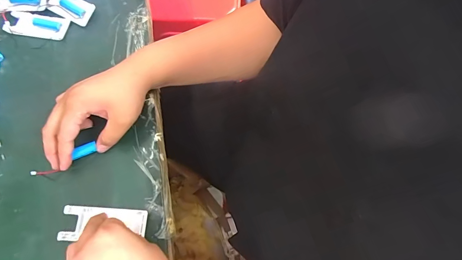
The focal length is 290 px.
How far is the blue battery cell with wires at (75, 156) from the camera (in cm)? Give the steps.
Edges: (31, 176), (96, 145)
Real size ≈ 9.6 cm
Size in pixels = √((96 − 31)² + (176 − 145)²) = 72 px
Distance = focal length × real size / size in pixels = 290 × 9.6 / 72 = 38.7 cm
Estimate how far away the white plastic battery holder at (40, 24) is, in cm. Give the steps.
Edges: (5, 21), (67, 31)
Real size ≈ 10.3 cm
Size in pixels = √((67 − 5)² + (31 − 21)²) = 63 px
Distance = focal length × real size / size in pixels = 290 × 10.3 / 63 = 47.4 cm
